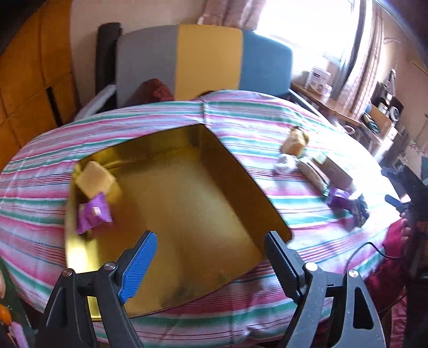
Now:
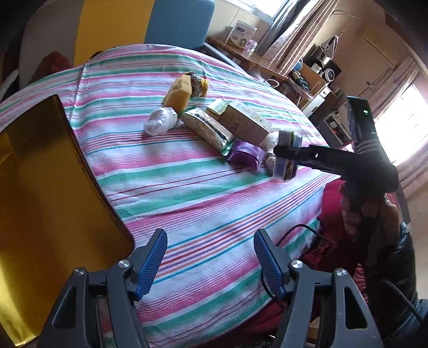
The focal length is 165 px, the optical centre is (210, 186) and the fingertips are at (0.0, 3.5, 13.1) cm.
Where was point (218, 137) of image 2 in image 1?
[322, 181]
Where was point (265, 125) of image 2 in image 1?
[350, 173]
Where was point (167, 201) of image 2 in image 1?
[293, 221]
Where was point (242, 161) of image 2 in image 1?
[336, 201]
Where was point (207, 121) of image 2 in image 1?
[314, 168]
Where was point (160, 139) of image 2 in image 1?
[284, 178]
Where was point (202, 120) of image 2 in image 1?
[311, 167]
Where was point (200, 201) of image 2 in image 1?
[312, 224]
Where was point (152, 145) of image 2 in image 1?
[280, 181]
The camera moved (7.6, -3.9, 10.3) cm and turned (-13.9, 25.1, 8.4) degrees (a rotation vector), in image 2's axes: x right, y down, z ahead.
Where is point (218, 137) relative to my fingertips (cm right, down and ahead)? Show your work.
In image 1: (322, 181)
Lens distortion: too large to triangulate
Depth: about 26.4 cm
Right of the camera: about 1.4 cm
Down from the camera: about -8.2 cm
From the fingertips = (right, down, depth) - fingertips = (1.4, -8.2, 26.4) - (0.0, 3.5, 13.1) = (1.4, -11.7, 13.3) cm
Between the fingers? no
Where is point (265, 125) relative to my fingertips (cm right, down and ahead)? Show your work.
In image 1: (350, 173)
Lens distortion: too large to triangulate
Depth: about 30.0 cm
Right of the camera: about 11.1 cm
Down from the camera: about -12.2 cm
From the fingertips = (right, down, depth) - fingertips = (11.1, -12.2, 30.0) - (0.0, 3.5, 13.1) = (11.1, -15.7, 16.9) cm
Between the fingers? no
